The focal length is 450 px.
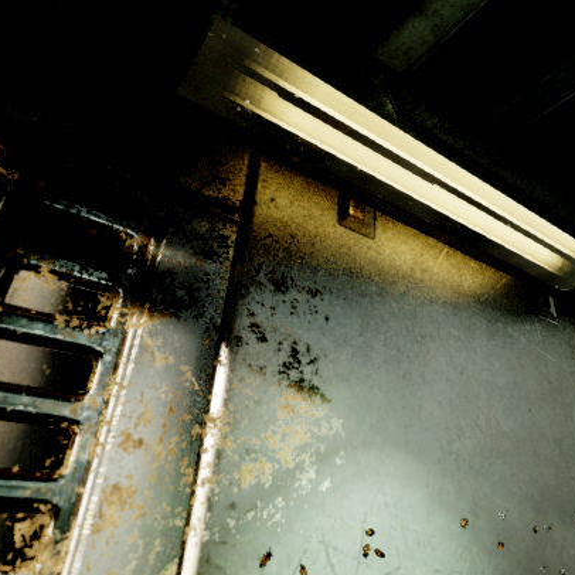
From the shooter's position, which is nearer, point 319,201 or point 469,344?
point 319,201

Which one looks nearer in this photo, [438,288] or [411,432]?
[411,432]

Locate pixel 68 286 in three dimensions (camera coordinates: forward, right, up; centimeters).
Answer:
(88, -40, 0)

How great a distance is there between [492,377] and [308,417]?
740mm

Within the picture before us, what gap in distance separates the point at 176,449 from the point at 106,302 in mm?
307

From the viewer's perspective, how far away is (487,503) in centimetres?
126

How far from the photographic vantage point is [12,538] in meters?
0.73

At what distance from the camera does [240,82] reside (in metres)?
1.06

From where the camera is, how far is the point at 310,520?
0.98 m

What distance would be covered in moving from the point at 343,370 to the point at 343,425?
0.43 ft

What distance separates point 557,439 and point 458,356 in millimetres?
522

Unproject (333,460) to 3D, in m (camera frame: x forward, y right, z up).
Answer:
(1.05, 0.11, -0.39)

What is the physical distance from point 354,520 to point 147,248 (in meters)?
0.75

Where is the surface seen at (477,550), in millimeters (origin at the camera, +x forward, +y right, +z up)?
(1191, 501, -682)

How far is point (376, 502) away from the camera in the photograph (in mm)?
1077

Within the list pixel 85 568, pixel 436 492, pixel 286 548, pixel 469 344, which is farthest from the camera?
pixel 469 344

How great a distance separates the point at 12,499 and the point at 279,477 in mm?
468

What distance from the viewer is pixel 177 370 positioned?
91 cm

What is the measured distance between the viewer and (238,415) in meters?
0.97

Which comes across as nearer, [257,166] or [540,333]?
[257,166]

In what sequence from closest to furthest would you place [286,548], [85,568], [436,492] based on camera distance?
[85,568] < [286,548] < [436,492]

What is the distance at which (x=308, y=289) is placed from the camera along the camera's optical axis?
1172mm

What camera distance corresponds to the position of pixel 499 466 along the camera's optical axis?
1.34 m
